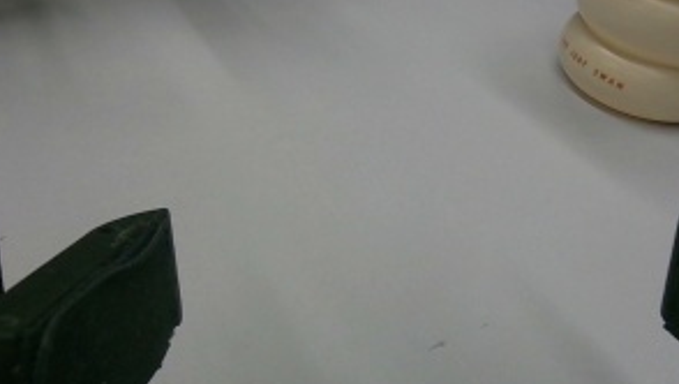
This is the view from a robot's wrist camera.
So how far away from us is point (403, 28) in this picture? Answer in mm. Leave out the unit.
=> 330
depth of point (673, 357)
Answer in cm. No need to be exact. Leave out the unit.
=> 16
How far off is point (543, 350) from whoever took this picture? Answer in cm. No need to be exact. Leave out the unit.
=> 16
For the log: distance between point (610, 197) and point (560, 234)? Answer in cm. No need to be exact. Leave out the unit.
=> 4
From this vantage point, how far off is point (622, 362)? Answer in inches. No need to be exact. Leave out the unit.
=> 6
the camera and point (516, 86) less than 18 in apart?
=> Yes
